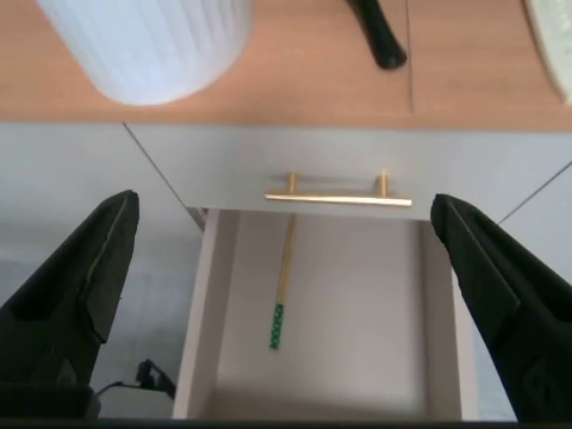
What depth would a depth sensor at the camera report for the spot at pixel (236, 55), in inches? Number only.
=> 12.2
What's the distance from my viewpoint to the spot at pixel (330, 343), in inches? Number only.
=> 24.6
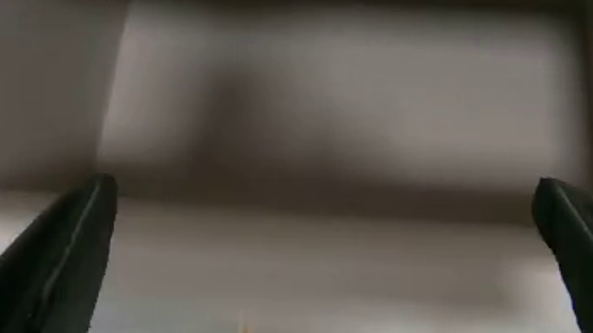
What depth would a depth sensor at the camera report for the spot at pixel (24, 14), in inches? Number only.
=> 10.6
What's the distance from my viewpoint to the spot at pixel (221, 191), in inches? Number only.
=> 14.3
